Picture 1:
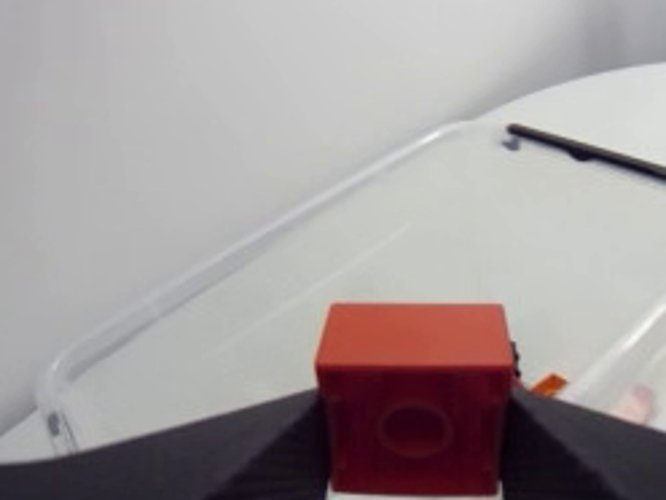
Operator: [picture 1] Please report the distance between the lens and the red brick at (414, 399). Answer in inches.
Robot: 3.6 in
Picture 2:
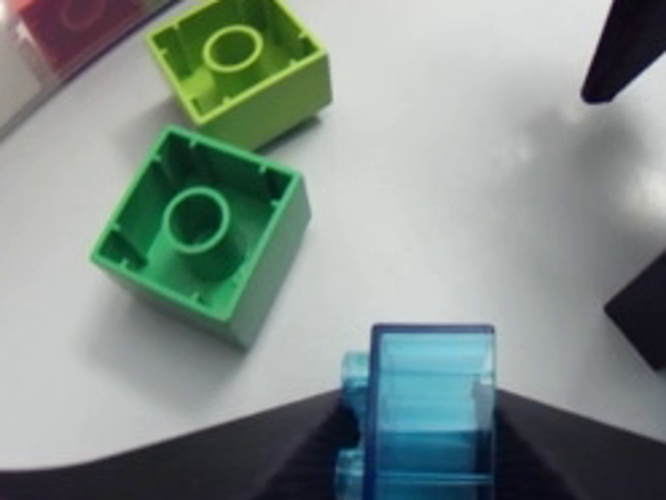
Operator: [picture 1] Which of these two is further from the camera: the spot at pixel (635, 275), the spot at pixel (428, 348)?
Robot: The spot at pixel (635, 275)
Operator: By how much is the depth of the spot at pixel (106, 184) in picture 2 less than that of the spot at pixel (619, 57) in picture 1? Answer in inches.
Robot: 33.2 in
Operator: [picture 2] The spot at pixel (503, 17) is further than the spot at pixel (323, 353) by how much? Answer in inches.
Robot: 1.2 in
